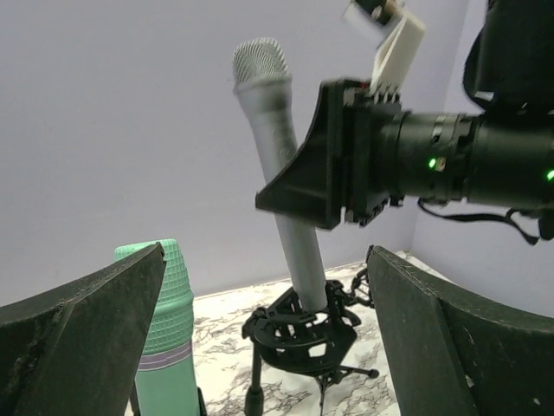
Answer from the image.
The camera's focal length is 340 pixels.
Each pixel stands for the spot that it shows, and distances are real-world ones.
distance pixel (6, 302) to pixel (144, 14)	23.2 in.
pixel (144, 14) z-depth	22.3 in.
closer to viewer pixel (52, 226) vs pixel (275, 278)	Pixel (52, 226).
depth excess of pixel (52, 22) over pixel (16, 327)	17.8 in.
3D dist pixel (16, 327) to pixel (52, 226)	26.5 in.
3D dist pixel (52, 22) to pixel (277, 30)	15.2 in.
